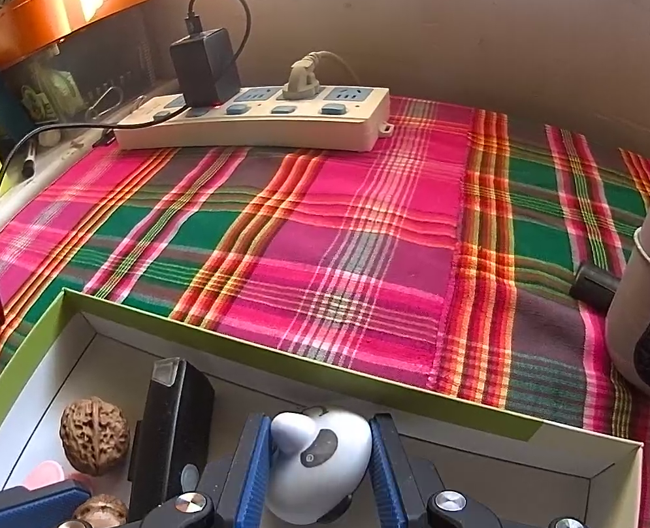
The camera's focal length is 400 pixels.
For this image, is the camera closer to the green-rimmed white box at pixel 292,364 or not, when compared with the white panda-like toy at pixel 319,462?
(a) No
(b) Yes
a
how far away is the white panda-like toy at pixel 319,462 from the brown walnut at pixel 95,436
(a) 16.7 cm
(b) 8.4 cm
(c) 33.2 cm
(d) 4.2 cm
b
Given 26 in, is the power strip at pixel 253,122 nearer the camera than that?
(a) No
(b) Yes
b
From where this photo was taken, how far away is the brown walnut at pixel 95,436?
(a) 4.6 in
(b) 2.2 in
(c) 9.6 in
a
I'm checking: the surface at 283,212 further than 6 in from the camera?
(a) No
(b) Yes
b
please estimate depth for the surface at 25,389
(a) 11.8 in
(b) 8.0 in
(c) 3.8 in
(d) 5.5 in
d
